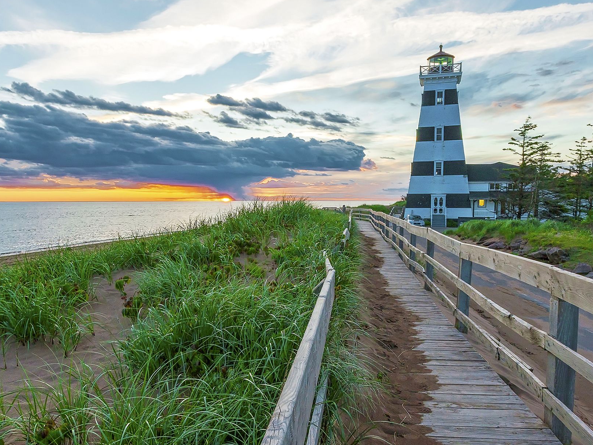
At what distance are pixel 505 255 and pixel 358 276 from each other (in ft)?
10.9

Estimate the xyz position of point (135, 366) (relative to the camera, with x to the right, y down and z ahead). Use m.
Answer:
(-1.37, 1.22, 3.48)

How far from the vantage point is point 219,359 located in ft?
11.0

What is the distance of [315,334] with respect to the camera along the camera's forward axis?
264 centimetres

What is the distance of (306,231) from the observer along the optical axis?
9.77 metres

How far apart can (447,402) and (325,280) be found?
1594mm

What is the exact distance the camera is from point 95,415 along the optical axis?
2.36 meters

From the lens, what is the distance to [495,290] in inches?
488

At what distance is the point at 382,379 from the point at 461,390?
0.75 metres

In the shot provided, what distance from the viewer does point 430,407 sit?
397 centimetres

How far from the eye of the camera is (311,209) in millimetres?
16421

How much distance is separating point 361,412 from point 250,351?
43.2 inches

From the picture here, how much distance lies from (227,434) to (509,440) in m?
2.32

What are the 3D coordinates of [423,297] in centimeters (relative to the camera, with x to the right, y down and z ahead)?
(233, 143, 816)

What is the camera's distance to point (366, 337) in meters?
5.42

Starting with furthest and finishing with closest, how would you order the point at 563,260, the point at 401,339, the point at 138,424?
the point at 563,260
the point at 401,339
the point at 138,424

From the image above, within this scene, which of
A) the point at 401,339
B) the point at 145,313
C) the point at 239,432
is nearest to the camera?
the point at 239,432

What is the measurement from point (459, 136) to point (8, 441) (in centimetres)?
3568

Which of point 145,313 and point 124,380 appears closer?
point 124,380

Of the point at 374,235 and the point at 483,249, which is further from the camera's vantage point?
the point at 374,235

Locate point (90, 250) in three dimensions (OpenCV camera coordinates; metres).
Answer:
(-4.41, 0.62, 8.85)

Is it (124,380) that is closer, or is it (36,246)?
(124,380)

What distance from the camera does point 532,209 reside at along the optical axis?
43.9 metres
